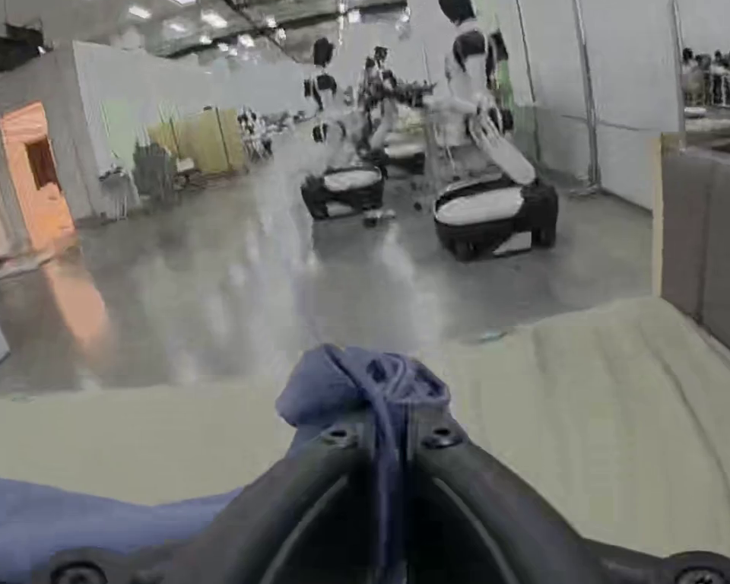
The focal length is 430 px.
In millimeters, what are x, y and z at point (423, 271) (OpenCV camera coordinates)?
(329, -116, 2431)

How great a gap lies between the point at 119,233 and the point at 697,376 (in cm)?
607.5

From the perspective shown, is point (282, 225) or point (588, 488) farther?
point (282, 225)

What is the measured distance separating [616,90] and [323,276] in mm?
2241

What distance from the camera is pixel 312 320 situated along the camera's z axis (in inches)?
87.01

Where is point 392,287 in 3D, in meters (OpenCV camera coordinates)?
(0.150, -0.026, 2.335)

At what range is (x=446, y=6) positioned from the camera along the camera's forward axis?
1910 mm

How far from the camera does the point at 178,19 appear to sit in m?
6.206

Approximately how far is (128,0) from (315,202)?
6185mm

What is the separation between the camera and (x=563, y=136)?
10.294 feet

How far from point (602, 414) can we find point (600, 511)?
0.631 ft

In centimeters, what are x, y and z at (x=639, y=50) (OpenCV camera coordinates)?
(156.7, -133.3, 184.6)

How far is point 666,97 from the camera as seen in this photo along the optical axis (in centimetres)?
177.0

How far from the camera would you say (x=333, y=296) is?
2.386 m

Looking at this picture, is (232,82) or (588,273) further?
(232,82)

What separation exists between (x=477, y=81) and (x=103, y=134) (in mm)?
6390

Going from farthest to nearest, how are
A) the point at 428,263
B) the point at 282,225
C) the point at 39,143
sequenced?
the point at 39,143
the point at 282,225
the point at 428,263

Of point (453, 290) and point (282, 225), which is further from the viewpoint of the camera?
point (282, 225)

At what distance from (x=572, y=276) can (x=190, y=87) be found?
23.942 feet

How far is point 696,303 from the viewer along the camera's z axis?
71.2 centimetres

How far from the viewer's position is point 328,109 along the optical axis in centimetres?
330.4

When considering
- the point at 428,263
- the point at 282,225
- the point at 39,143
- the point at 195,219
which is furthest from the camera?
the point at 39,143

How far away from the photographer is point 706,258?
0.655 metres
